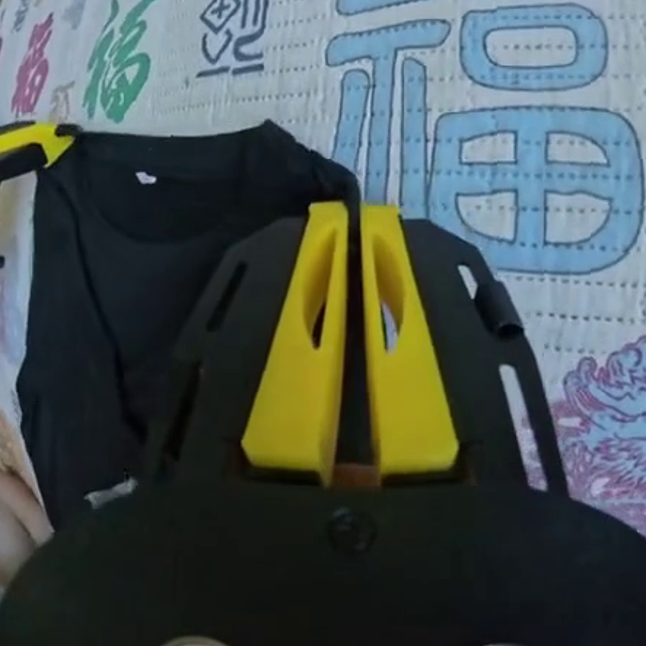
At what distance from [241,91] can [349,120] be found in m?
0.07

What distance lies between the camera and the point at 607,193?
12.0 centimetres

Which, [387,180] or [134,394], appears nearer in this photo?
[387,180]

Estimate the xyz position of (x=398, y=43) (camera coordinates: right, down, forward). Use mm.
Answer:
(32, -117, 144)

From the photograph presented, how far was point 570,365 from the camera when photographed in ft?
0.46

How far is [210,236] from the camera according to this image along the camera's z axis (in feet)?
0.69

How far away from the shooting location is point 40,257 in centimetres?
33.2

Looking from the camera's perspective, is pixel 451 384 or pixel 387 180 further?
pixel 387 180

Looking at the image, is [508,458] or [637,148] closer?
[508,458]

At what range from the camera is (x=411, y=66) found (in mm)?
144

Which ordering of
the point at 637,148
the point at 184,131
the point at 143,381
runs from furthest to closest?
the point at 143,381, the point at 184,131, the point at 637,148

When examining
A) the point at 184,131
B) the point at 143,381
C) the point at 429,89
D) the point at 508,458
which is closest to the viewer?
the point at 508,458

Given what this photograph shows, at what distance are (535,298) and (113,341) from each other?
271 mm

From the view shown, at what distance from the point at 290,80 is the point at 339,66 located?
0.088 ft

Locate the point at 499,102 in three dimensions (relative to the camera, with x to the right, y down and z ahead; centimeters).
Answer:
(6.8, -8.1, 13.1)

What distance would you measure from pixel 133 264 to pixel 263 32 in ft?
0.54

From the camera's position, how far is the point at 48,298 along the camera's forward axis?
333 millimetres

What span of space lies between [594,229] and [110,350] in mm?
305

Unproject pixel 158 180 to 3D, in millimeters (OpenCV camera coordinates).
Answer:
(-100, -81, 225)

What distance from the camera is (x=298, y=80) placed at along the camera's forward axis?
0.17 metres

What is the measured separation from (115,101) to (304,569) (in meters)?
0.31

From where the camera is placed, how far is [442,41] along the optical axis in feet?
0.44

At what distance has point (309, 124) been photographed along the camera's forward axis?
17.2 centimetres
